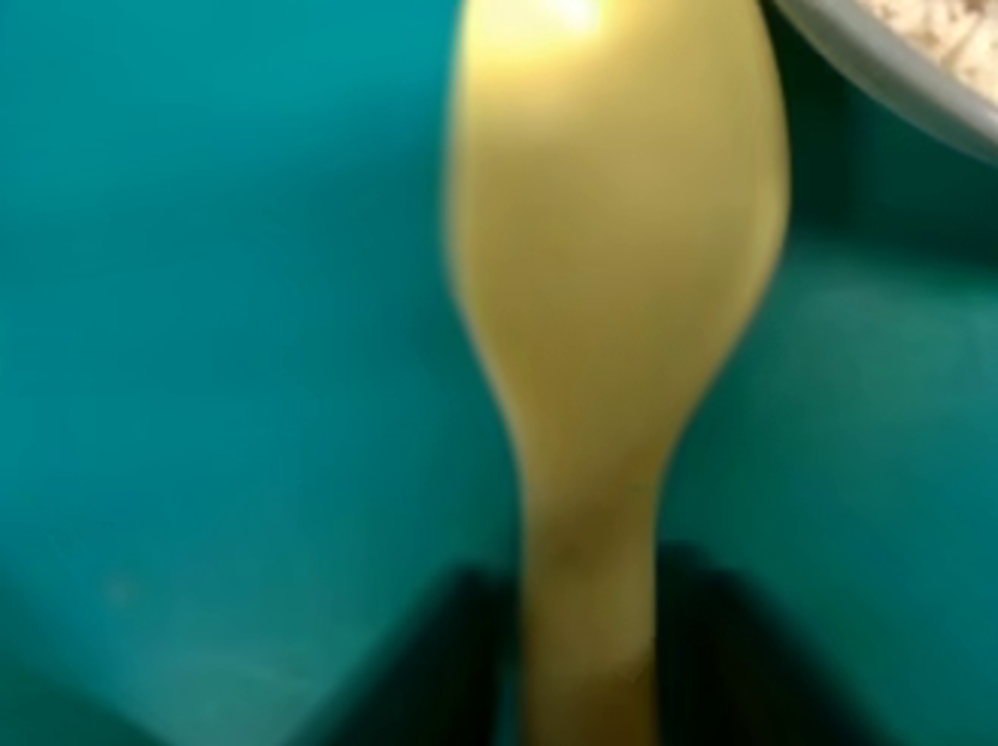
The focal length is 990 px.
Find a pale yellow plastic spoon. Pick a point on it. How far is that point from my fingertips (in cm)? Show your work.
Where the fingertips would meet: pixel (589, 617), depth ≈ 9.5 cm
Pale yellow plastic spoon: pixel (617, 165), depth ≈ 9.0 cm
Ahead = object depth - fingertip depth = 9.0 - 9.5 = -0.5 cm
Right of the fingertips ≈ 0.3 cm
Down from the fingertips ≈ -4.3 cm
Straight-line distance = sqrt(ahead^2 + right^2 + down^2) = sqrt((-0.5)^2 + 0.3^2 + (-4.3)^2) = 4.3 cm
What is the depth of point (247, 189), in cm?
10.7
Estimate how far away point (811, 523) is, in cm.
10.3
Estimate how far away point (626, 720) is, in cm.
9.1
